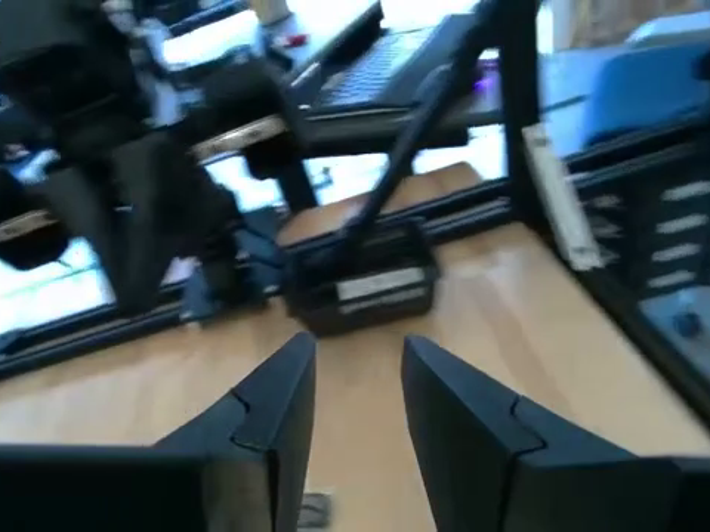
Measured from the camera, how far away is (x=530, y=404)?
0.244ft

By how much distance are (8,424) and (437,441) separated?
617 mm

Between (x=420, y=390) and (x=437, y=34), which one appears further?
(x=437, y=34)

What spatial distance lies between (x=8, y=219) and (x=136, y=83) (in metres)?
0.10

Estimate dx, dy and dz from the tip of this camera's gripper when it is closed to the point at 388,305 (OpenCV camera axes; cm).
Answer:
(3.1, 1.9, 37.3)

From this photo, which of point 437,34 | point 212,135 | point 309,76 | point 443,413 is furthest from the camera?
point 437,34

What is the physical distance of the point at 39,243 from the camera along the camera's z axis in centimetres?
25.7

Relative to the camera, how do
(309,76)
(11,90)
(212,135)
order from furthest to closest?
(309,76) → (212,135) → (11,90)

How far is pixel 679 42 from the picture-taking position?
2.976 ft

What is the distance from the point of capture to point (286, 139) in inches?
10.49

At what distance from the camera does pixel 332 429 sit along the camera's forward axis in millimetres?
412

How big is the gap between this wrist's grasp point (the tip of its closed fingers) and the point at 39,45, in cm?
19.7

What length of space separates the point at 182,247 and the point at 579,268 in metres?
0.39

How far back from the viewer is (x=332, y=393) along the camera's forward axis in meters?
0.44

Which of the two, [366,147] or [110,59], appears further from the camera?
[366,147]

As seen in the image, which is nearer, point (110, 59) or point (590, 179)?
point (110, 59)

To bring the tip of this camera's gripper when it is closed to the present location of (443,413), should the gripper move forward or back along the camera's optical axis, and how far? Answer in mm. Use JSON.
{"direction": "back", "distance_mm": 28}

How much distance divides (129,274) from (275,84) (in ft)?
0.39

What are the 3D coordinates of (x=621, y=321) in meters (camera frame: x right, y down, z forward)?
(0.226, 0.047, 0.427)

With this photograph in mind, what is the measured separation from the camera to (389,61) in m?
0.86

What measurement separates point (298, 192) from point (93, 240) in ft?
1.72

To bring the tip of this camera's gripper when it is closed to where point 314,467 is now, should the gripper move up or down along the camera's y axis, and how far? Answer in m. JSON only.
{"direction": "down", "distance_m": 0.145}

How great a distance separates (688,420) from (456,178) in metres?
0.40

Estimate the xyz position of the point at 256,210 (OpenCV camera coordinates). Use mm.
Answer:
(-139, -78, 662)

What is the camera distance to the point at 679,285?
63.3 centimetres

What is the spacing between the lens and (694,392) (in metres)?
0.36

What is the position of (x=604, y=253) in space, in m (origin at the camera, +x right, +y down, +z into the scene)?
(0.305, -0.015, 0.615)
